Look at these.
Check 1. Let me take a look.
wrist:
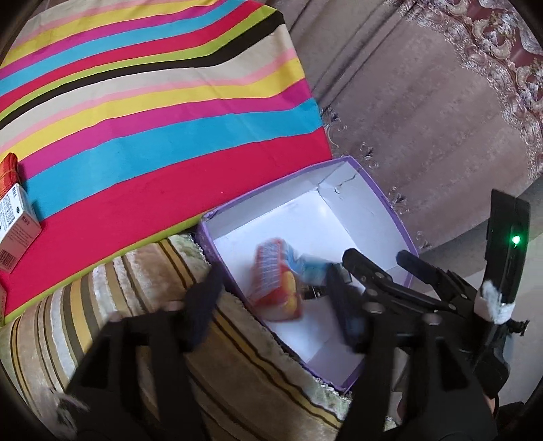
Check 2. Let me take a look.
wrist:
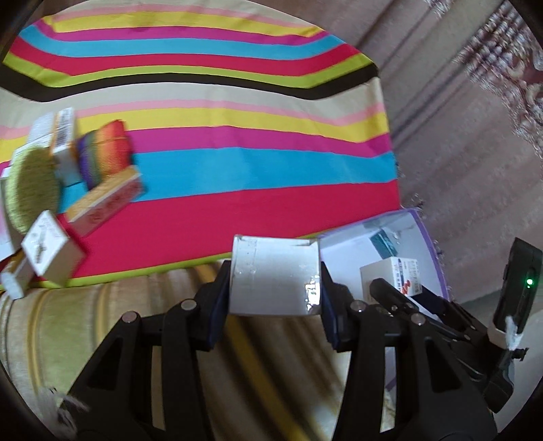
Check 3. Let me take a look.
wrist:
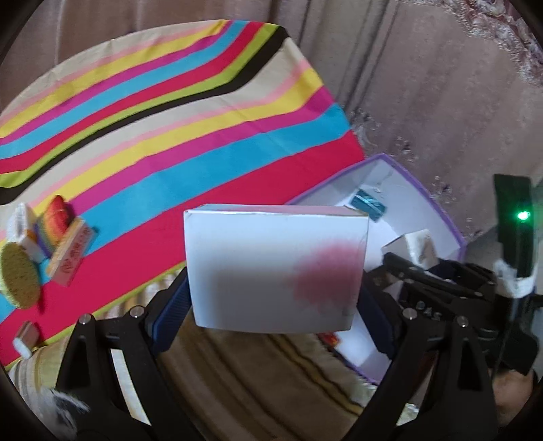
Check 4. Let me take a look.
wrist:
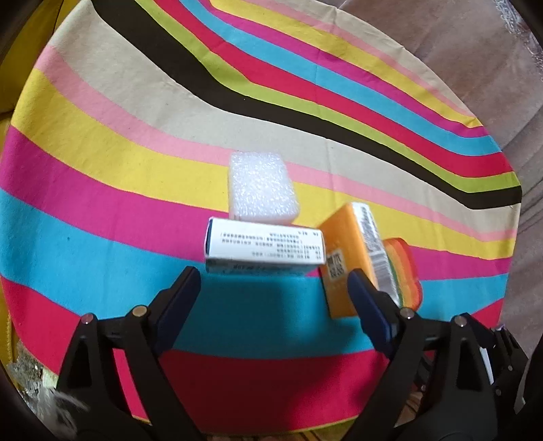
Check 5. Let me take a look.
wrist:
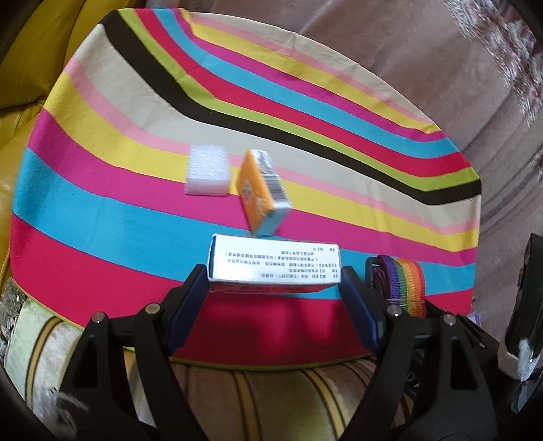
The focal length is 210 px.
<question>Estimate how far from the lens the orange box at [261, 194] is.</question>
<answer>Approx. 178 millimetres.</answer>
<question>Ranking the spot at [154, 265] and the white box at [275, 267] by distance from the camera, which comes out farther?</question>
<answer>The spot at [154, 265].</answer>
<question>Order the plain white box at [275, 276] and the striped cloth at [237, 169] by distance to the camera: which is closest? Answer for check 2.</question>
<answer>The plain white box.</answer>
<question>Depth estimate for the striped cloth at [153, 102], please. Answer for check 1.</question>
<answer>Approx. 226 millimetres.</answer>
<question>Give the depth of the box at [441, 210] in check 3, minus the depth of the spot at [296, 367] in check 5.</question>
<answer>138 millimetres.</answer>
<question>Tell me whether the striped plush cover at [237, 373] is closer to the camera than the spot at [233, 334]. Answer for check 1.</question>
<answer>Yep.</answer>
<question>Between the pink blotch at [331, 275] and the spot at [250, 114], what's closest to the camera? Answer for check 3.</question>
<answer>The pink blotch at [331, 275].</answer>
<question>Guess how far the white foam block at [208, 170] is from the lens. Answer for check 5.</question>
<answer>Approx. 197 millimetres.</answer>
